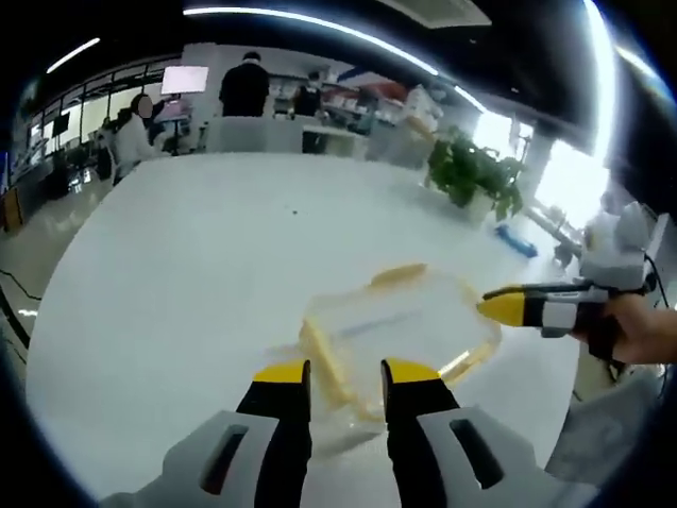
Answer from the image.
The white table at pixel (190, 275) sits 9.3 inches from the camera.
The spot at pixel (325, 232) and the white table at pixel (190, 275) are 9.2 inches apart.
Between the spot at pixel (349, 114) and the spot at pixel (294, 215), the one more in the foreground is the spot at pixel (294, 215).
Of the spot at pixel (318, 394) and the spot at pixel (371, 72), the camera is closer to the spot at pixel (318, 394).
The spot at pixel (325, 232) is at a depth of 15.3 inches.
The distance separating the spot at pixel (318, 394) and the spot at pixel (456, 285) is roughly 11.3 inches.
